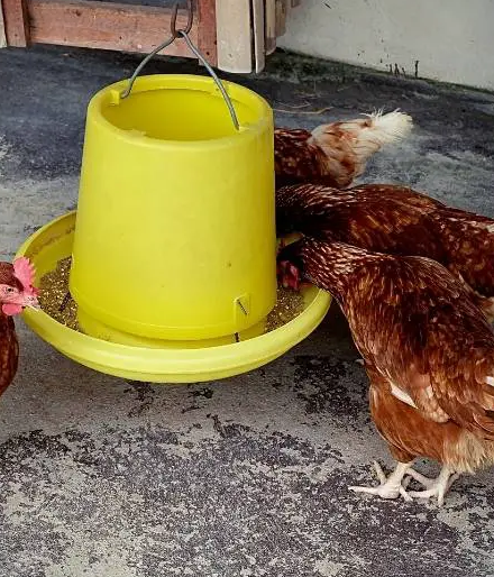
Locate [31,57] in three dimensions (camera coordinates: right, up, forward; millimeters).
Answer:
(-984, 1056, 4783)

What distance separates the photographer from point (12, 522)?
8.14ft

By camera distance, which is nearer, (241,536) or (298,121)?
(241,536)

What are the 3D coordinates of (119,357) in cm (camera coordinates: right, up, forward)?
(-31, -17, 253)

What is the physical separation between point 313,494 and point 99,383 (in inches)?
28.4

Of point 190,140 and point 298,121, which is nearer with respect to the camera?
point 190,140

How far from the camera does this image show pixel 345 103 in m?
4.43

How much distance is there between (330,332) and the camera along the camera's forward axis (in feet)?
10.5

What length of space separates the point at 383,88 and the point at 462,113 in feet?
1.26

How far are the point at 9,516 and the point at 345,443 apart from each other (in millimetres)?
885

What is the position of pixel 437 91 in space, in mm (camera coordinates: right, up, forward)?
(812, 841, 4509)

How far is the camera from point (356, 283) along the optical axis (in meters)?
2.67

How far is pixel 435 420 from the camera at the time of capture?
7.78 feet

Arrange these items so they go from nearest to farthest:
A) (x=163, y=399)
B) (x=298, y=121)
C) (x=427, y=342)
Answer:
(x=427, y=342), (x=163, y=399), (x=298, y=121)

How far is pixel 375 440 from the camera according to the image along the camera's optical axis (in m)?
2.79

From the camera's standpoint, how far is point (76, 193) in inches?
150

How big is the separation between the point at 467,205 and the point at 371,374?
139cm

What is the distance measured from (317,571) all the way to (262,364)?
53cm

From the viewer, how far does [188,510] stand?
2.54 m

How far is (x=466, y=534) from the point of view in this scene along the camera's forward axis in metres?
2.49

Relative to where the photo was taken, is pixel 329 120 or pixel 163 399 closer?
pixel 163 399

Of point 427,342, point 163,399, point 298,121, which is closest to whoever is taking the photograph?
point 427,342

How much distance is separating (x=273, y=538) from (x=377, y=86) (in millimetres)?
2598
